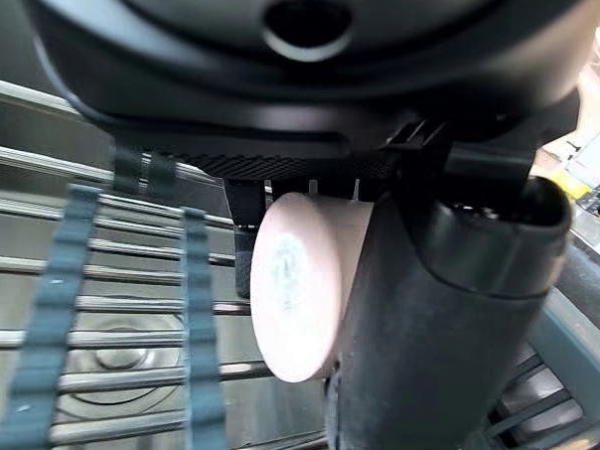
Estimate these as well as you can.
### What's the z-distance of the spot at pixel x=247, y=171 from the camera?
0.091m

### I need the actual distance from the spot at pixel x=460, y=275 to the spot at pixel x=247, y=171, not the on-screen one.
0.064m

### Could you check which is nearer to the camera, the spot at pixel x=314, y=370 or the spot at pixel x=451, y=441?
The spot at pixel x=451, y=441

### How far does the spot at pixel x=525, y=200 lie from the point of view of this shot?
0.063m

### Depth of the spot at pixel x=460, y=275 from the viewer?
0.059m

